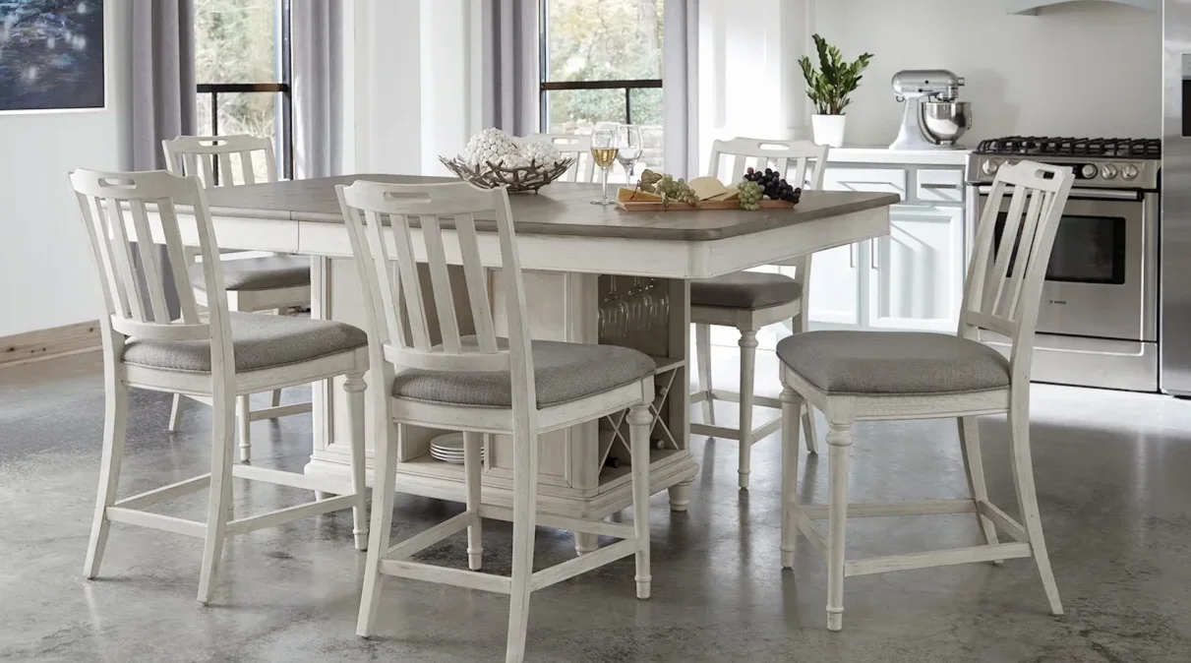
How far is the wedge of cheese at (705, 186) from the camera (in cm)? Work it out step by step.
Endpoints: (689, 188), (727, 188)
True size ≈ 9.0 cm
Size in the image = 727 - 689 = 38 px
Focal length ≈ 1430 px
Distance from the camera = focal length * true size / size in the image = 1430 * 9.0 / 38 = 338.7 cm
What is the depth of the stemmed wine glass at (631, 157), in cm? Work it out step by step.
Endpoints: (629, 124), (629, 184)
True size ≈ 14.3 cm
Size in the image = 184 - 124 = 60 px
Distance from the camera = focal length * true size / size in the image = 1430 * 14.3 / 60 = 340.8 cm
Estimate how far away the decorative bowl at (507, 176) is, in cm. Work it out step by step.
Endpoints: (439, 160), (576, 161)
True size ≈ 35.5 cm
Size in the image = sqrt((576 - 439)^2 + (161 - 160)^2) = 137 px
Distance from the camera = focal length * true size / size in the image = 1430 * 35.5 / 137 = 370.5 cm
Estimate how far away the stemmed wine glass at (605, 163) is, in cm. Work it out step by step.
Endpoints: (604, 124), (604, 204)
True size ≈ 19.1 cm
Size in the image = 204 - 124 = 80 px
Distance from the camera = focal length * true size / size in the image = 1430 * 19.1 / 80 = 341.4 cm
